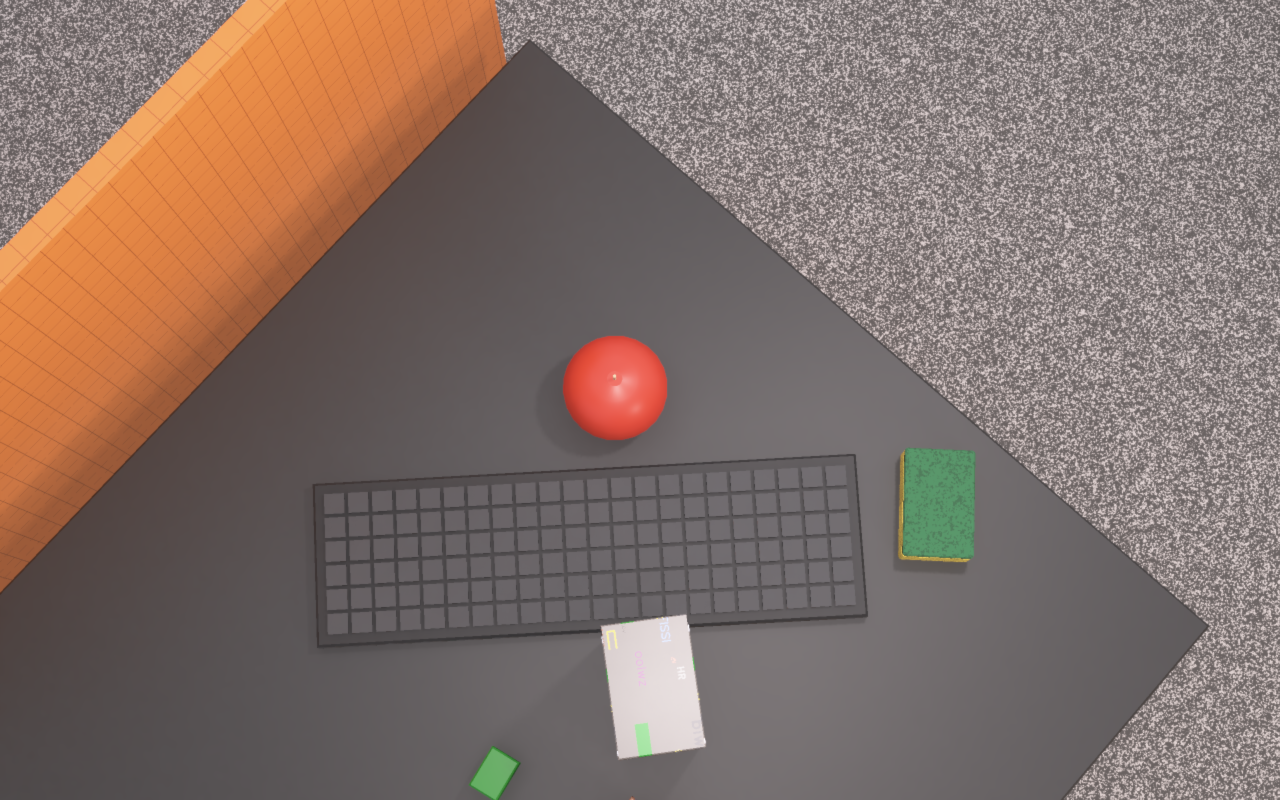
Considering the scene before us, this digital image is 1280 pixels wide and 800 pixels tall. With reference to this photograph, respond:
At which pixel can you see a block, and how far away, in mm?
(494, 773), 1533 mm

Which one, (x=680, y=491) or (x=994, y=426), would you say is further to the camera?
(x=994, y=426)

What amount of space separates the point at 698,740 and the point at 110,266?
1.773 feet

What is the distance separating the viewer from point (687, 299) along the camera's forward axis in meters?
1.626

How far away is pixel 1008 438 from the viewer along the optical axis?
2326 mm

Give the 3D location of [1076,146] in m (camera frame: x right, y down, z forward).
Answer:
(0.524, -0.304, 2.390)

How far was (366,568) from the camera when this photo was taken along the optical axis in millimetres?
1569

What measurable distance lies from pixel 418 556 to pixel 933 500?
40.8cm

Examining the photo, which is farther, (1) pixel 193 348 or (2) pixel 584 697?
(1) pixel 193 348

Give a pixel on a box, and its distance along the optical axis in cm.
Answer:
(652,687), 140.4 cm

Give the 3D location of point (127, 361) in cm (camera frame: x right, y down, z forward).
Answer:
(-41.2, -3.1, 160.0)

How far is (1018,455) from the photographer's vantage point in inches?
91.42

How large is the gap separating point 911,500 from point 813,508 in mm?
77

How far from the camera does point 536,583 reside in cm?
156.7

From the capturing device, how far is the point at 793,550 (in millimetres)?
1572

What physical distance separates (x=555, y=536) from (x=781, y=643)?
198 mm

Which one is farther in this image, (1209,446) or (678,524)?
(1209,446)

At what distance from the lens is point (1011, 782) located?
1.556 metres

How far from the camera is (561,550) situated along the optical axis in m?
1.575
